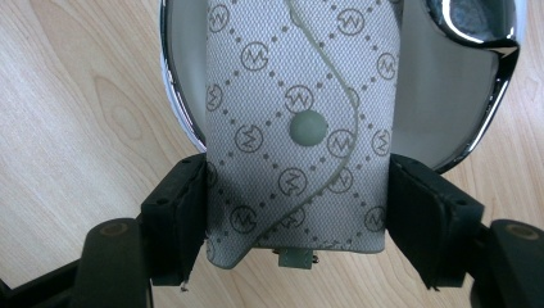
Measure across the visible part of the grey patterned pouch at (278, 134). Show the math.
Real size ≈ 5.5 cm
Endpoints: (208, 134), (390, 134)
Size in the image = 390 − 208 = 182 px
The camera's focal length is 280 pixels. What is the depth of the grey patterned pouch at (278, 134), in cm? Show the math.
Depth = focal length × real size / size in the image = 280 × 5.5 / 182 = 8.5 cm
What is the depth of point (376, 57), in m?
0.079
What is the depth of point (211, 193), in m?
0.087
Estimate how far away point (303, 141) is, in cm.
8.2
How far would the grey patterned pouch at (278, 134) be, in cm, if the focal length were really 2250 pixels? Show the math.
Depth = focal length × real size / size in the image = 2250 × 5.5 / 182 = 68.0 cm
